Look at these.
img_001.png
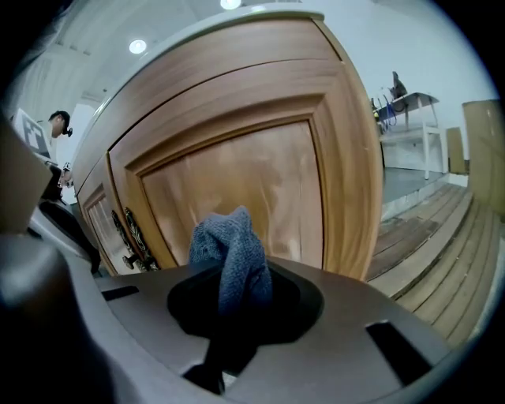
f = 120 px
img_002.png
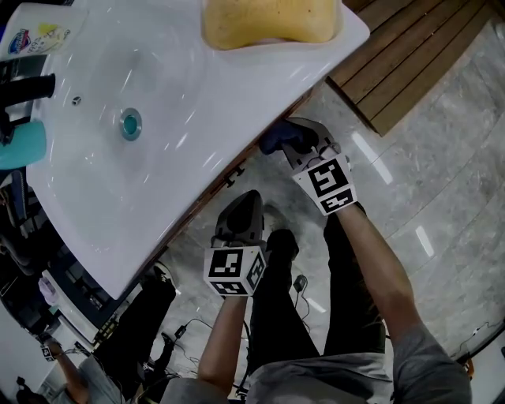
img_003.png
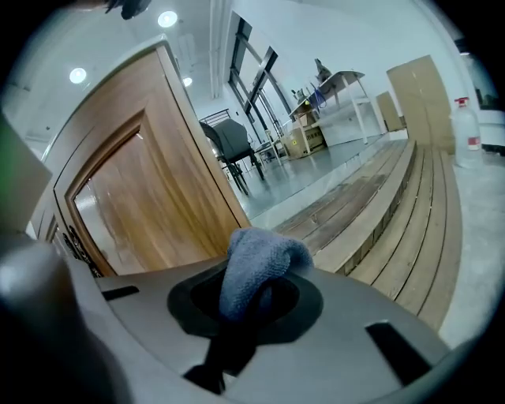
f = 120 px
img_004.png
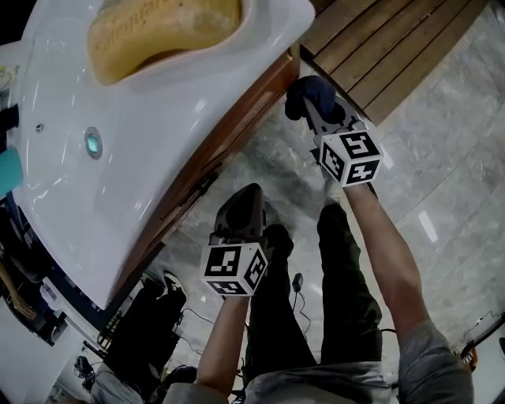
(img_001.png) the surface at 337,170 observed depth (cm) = 7.7
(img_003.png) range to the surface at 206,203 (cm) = 12.0
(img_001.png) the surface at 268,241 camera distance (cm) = 10.2
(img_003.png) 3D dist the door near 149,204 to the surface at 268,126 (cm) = 487.1
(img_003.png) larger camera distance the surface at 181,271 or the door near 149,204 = door near 149,204
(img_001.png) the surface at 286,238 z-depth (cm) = 10.0
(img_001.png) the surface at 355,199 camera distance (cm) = 7.9
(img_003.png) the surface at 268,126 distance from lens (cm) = 408.5
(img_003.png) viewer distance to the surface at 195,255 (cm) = 13.5
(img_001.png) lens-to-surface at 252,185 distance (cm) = 9.2
